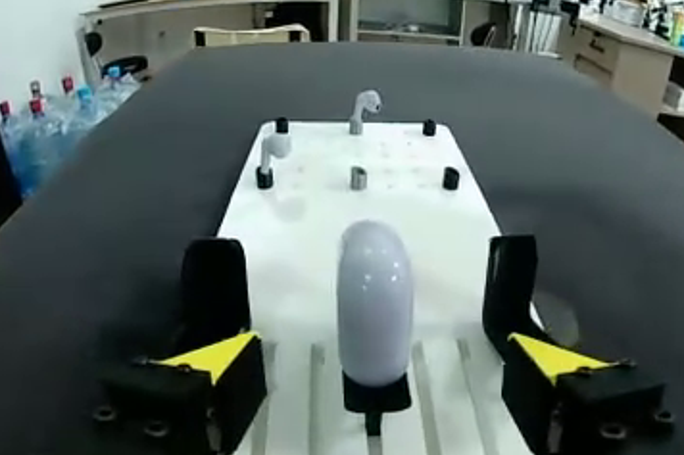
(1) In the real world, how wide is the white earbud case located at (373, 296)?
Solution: The white earbud case located at (373, 296): about 2.2 centimetres.
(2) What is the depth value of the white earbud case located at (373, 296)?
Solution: Around 11.6 centimetres.
